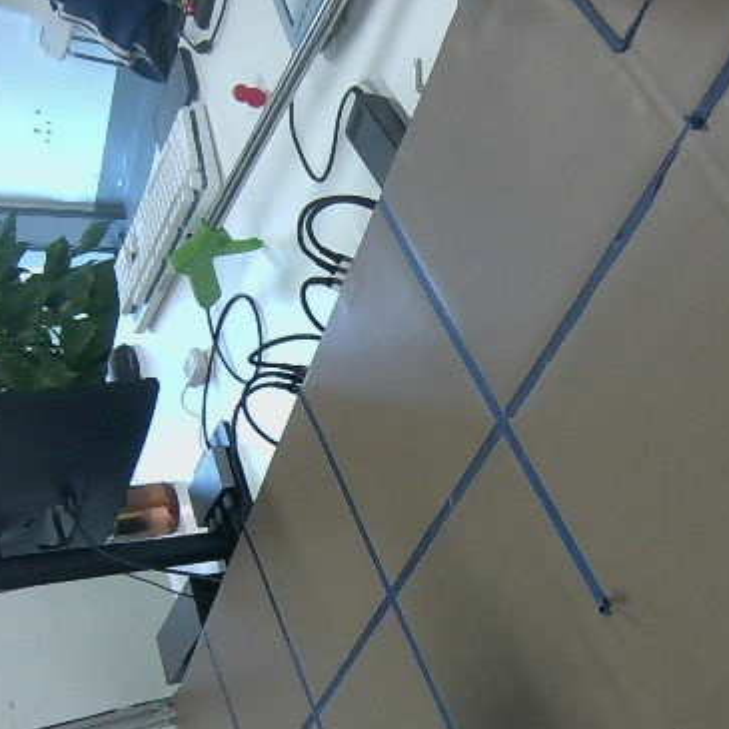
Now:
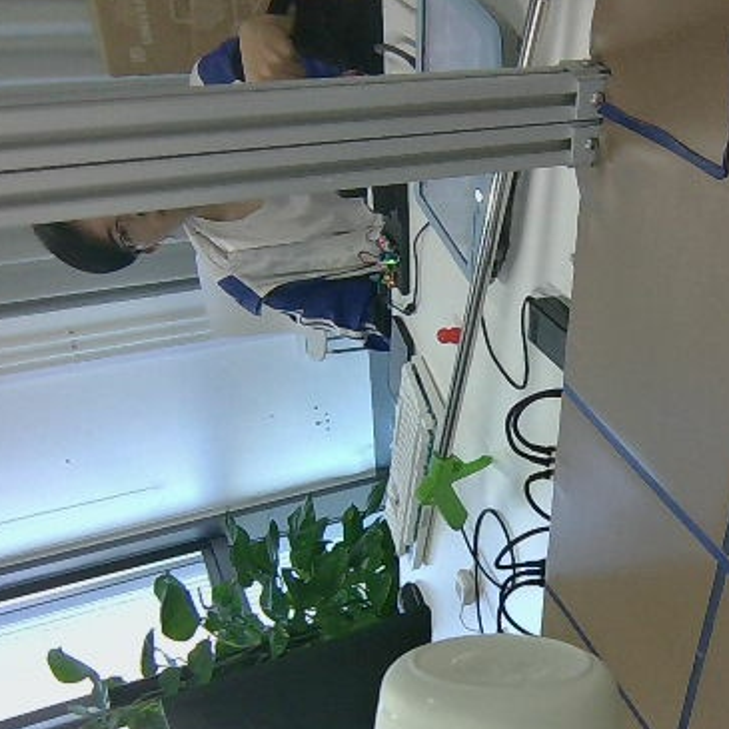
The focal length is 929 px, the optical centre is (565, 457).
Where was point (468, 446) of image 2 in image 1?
[238, 222]
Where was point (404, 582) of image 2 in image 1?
[119, 342]
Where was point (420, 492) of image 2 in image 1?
[175, 257]
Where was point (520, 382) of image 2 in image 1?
[319, 174]
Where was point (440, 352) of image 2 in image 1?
[231, 109]
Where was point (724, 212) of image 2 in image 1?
[609, 87]
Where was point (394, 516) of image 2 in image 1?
[126, 269]
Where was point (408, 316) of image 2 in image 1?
[199, 54]
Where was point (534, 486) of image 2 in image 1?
[312, 290]
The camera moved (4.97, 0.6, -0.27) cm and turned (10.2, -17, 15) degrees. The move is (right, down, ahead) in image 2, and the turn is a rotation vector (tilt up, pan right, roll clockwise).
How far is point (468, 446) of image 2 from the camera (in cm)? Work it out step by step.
In image 1: (238, 222)
Lens distortion: small
With the camera's turn undone = (238, 222) rotated by (-10.2, 17, -15) degrees = (503, 450)
Parallax in x = 503 − 468 = 35 px
Pixels from centre = 503 − 565 = -62 px
Depth = (focal length × move right − pixels from centre × move ahead) ÷ parallax = (929 × 4.97 − (-62) × (-0.27)) ÷ 35 = (4617.13 − 16.74) ÷ 35 = 4600.39 ÷ 35 = 131.4 cm
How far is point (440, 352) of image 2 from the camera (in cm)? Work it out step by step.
In image 1: (231, 109)
Lens distortion: small
With the camera's turn undone = (231, 109) rotated by (-10.2, 17, -15) degrees = (476, 356)
Parallax in x = 476 − 440 = 36 px
Pixels from centre = 476 − 565 = -89 px
Depth = (focal length × move right − pixels from centre × move ahead) ÷ parallax = (929 × 4.97 − (-89) × (-0.27)) ÷ 36 = (4617.13 − 24.03) ÷ 36 = 4593.1 ÷ 36 = 127.6 cm
